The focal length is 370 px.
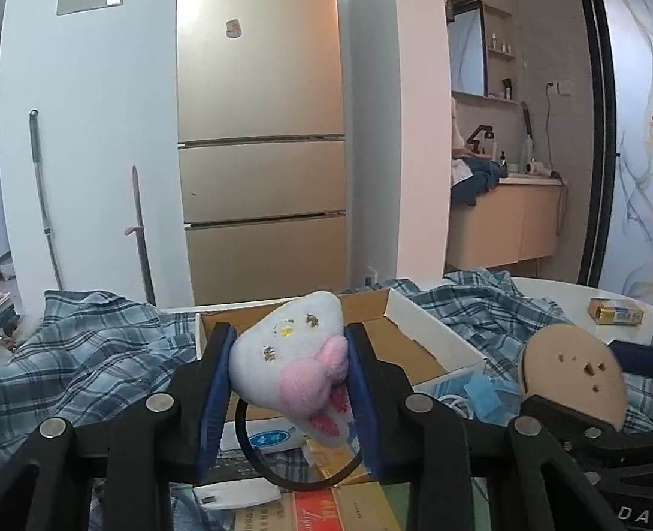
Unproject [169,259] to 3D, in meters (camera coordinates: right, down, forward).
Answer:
(-0.715, -0.019, 1.582)

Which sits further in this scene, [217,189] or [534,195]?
[534,195]

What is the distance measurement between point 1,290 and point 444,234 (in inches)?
123.11

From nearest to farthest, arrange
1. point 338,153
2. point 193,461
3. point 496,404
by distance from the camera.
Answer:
point 193,461 → point 496,404 → point 338,153

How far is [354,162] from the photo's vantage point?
1.71 meters

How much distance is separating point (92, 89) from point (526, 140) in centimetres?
234.8

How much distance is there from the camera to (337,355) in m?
0.10

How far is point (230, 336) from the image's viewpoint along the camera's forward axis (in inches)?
4.44

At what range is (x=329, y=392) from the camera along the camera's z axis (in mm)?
103

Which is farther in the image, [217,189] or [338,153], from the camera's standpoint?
[338,153]

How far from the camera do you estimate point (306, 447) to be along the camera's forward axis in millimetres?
251

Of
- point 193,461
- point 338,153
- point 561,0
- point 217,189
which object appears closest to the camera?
point 193,461

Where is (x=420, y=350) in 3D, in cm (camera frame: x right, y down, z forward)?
(10.7, 9.7, 40.1)

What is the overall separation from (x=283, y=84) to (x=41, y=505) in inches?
45.66

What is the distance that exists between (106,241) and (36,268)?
0.41m

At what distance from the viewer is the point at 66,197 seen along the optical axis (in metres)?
1.33

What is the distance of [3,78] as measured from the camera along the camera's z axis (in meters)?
1.02

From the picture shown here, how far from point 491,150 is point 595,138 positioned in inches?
25.50

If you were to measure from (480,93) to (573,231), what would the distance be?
0.96 m

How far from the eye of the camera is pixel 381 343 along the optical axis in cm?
41.8

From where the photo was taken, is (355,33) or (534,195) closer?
(355,33)

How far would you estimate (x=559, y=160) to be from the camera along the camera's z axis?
1.80 metres

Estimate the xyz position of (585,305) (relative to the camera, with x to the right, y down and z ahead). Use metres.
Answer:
(0.423, 0.073, 0.490)
